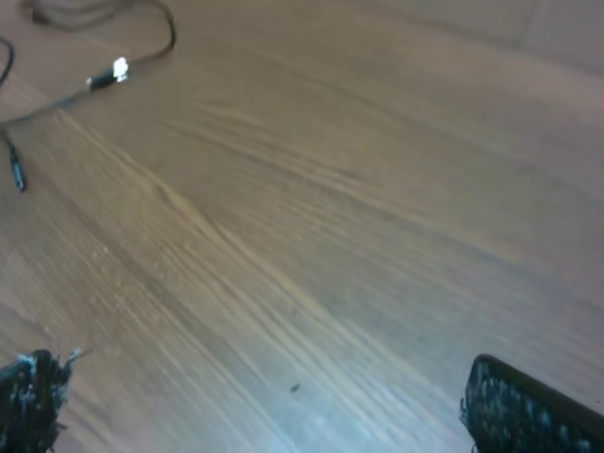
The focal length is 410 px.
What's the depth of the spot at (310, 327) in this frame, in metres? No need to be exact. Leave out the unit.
0.31
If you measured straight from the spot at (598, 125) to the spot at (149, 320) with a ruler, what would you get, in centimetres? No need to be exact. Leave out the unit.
45
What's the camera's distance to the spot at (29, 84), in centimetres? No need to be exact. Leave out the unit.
51
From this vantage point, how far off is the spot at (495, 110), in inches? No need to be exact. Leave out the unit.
17
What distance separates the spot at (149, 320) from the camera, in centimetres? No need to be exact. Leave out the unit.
32
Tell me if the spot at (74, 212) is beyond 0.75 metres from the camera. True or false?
false
